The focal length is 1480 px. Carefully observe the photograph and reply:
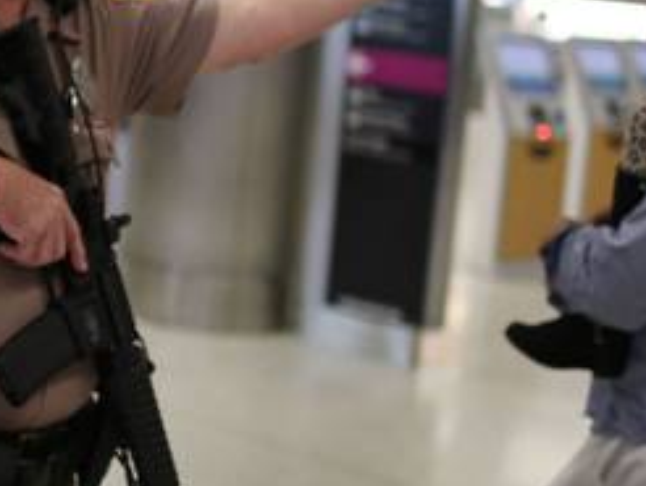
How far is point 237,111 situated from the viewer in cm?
600

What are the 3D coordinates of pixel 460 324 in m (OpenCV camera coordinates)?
(0.62, 0.37, 6.85)

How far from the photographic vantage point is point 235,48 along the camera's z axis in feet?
6.81

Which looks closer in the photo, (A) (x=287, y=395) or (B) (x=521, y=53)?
(A) (x=287, y=395)

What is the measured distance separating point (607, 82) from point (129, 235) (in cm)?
381

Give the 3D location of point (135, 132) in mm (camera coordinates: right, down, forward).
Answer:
(-790, -464, 6167)

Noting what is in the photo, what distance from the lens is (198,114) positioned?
5.97 m

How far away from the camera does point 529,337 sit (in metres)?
2.22

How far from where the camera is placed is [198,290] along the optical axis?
240 inches

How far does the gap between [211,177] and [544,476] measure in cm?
198

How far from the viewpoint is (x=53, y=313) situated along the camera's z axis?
65.6 inches

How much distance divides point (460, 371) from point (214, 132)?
4.51 feet

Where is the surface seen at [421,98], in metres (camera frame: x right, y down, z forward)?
(0.39, -0.58, 5.95)

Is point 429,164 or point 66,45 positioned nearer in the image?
point 66,45

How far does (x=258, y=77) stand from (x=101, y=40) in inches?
163

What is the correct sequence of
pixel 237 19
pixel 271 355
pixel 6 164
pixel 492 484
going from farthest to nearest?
pixel 271 355, pixel 492 484, pixel 237 19, pixel 6 164

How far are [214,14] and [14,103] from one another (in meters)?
0.45

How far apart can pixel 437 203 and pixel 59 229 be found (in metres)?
4.43

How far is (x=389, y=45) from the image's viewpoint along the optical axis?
6.02 metres

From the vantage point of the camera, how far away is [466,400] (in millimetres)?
5536

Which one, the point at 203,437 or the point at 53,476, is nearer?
the point at 53,476

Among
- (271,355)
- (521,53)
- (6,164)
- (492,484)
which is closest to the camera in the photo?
(6,164)

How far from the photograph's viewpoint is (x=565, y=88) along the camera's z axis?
8887 millimetres
